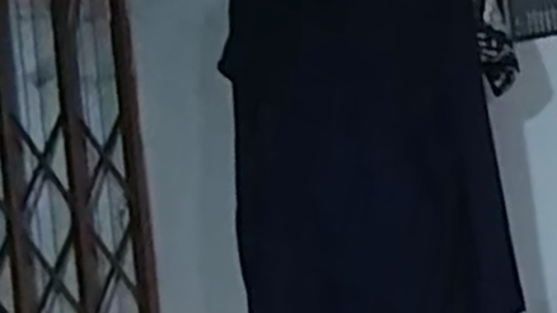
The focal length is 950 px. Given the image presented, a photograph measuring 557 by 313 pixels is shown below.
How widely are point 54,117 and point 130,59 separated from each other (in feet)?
0.690

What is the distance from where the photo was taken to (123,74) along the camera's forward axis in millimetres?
2223

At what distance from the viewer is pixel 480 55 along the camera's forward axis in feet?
4.883

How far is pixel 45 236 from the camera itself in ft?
6.925

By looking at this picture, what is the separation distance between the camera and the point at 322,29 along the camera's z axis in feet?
5.369

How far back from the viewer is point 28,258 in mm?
2077

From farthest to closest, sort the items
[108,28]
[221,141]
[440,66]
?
1. [108,28]
2. [221,141]
3. [440,66]

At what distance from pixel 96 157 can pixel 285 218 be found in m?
0.706

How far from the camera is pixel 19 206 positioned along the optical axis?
2.077 meters

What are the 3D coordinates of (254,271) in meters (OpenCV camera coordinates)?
(-0.039, 0.195, 1.622)

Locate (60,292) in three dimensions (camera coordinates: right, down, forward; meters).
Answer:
(-0.468, 0.293, 2.118)

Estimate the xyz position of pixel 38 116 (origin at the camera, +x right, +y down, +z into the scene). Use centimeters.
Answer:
(-51.9, -8.8, 213.4)

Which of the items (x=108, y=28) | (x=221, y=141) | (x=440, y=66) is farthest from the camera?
(x=108, y=28)

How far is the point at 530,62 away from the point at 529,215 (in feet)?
0.905

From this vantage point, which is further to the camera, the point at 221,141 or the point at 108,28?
the point at 108,28

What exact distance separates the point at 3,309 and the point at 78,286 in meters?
0.181

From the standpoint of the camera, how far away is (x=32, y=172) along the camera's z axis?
6.890 feet

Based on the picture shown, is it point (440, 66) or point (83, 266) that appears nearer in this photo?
point (440, 66)

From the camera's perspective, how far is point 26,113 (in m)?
2.107

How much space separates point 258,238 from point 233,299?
20.33 inches

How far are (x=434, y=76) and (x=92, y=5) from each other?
3.204 ft

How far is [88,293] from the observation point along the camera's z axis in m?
2.164
